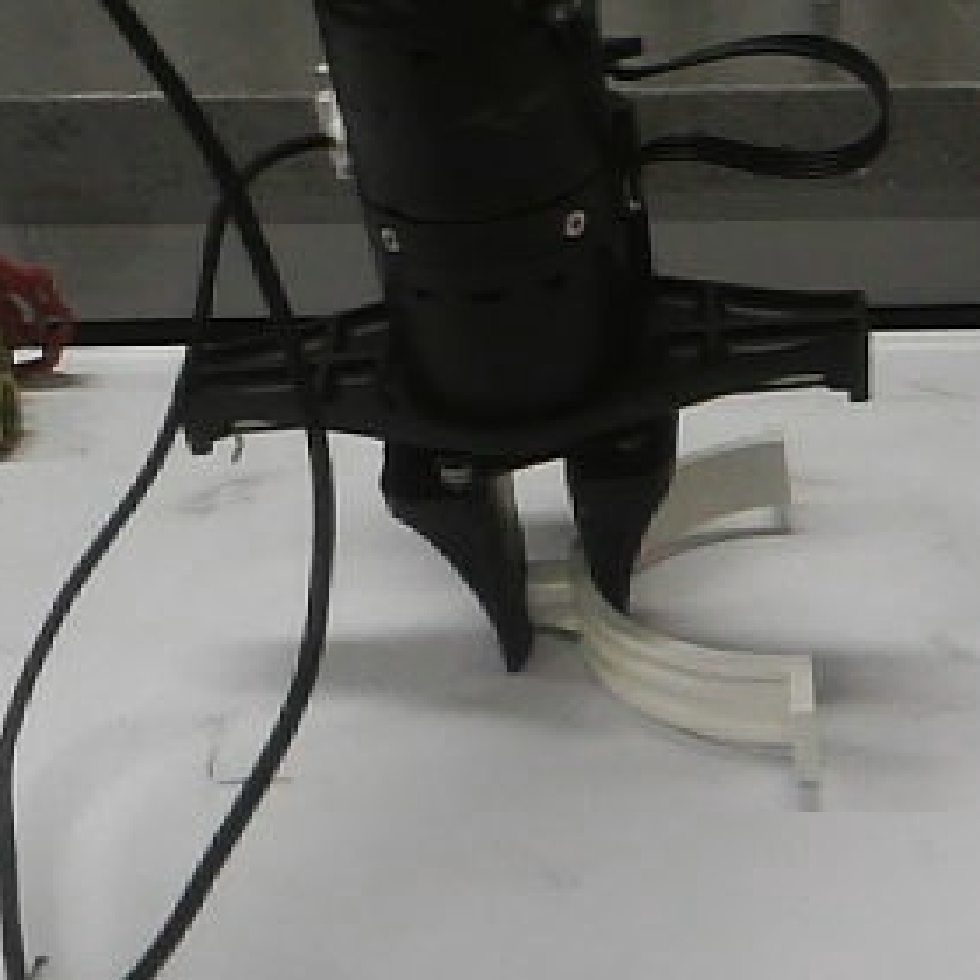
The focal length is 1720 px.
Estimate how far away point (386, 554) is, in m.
0.507
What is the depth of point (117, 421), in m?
0.595
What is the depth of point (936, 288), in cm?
66.0
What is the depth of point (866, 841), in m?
0.378
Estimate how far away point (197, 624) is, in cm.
46.7
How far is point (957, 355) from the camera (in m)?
0.639
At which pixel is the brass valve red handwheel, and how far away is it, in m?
(1, 320), 0.599 m
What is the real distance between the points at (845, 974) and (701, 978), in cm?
2.8
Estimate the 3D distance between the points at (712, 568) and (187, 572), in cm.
15.2
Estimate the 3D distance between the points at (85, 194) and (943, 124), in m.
0.311
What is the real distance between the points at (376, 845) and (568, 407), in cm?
10.6
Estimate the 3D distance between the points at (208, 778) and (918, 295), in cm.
36.4
